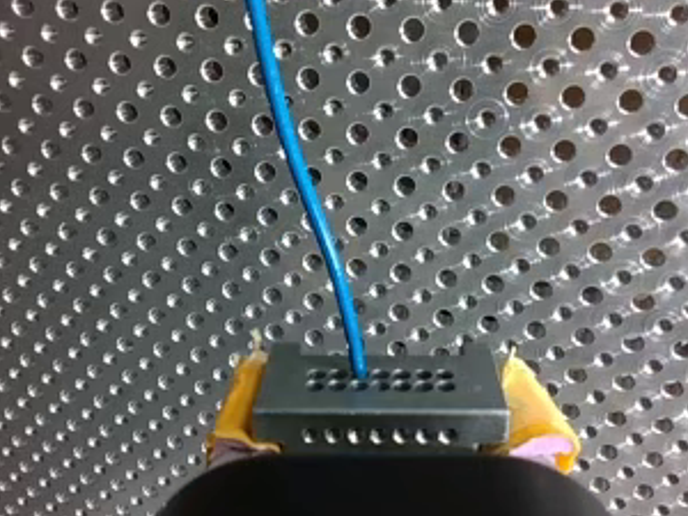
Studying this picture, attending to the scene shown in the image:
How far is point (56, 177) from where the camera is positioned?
1.060 feet

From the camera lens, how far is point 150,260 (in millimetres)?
330

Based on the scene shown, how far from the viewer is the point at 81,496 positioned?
419 mm

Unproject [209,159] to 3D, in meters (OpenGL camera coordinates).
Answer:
(-0.057, 0.042, -0.299)

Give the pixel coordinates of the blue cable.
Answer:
[303, 184]

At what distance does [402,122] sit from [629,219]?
96 mm

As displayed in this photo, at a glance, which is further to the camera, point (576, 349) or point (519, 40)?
point (576, 349)

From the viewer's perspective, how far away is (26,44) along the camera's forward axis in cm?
29.8

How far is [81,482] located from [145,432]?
0.221 ft

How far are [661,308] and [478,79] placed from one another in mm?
120

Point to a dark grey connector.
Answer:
(379, 391)

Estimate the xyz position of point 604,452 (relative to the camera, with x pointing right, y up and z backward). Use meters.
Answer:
(0.122, -0.092, -0.318)

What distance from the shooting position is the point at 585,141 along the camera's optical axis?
257mm

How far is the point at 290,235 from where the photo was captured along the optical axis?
309 millimetres

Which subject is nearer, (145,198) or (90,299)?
(145,198)

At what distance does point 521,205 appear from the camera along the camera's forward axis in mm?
274

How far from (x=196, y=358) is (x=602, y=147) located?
21.6cm

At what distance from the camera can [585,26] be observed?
9.49 inches

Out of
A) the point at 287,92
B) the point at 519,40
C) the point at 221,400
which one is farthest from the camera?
the point at 221,400
